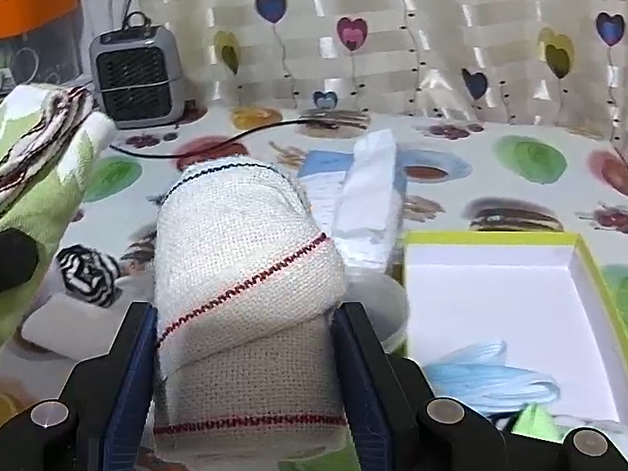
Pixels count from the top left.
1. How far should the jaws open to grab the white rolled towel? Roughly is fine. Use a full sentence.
For the white rolled towel, the width is 4 cm.
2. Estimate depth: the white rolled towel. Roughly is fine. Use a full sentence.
The distance from the camera to the white rolled towel is 11 cm.
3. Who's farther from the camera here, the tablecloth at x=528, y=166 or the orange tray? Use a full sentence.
Depth comparison of the tablecloth and the orange tray: the farther is the orange tray.
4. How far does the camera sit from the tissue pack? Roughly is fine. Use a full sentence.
In camera coordinates, the tissue pack has a depth of 35 cm.
